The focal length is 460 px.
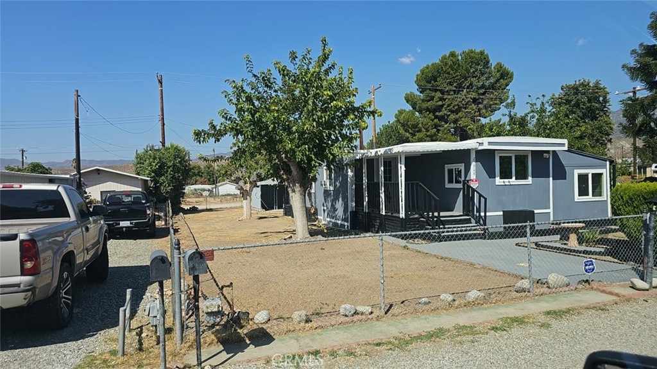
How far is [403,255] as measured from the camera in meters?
11.4

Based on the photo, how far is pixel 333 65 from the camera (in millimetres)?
14203

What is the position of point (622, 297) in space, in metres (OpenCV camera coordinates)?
(4.52, 1.74, 7.05)

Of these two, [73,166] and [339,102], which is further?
[73,166]

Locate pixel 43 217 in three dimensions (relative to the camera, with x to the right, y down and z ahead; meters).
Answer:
(-4.30, 0.50, 6.89)

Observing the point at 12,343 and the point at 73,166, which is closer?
the point at 12,343

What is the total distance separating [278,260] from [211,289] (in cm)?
332

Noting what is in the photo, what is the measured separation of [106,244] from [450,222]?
954 centimetres

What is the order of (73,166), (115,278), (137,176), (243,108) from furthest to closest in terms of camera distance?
(73,166), (137,176), (243,108), (115,278)

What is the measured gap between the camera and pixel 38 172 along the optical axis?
3691 centimetres

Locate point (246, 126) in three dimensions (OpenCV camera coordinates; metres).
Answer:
(-2.36, -1.66, 13.17)

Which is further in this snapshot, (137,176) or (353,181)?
(137,176)

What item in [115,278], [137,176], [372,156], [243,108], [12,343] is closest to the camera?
[12,343]

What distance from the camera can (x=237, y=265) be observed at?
10.8 meters

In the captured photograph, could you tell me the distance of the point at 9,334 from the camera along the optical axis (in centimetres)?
571

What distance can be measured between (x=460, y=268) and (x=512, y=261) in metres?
1.74

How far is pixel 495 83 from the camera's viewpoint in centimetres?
3594

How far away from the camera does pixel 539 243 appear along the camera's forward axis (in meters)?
12.7

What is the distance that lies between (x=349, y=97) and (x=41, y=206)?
9.13 meters

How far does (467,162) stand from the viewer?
14695 millimetres

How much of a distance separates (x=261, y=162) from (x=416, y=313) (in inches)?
409

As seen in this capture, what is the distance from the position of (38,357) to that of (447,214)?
39.8ft

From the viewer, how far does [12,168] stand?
40.7 meters
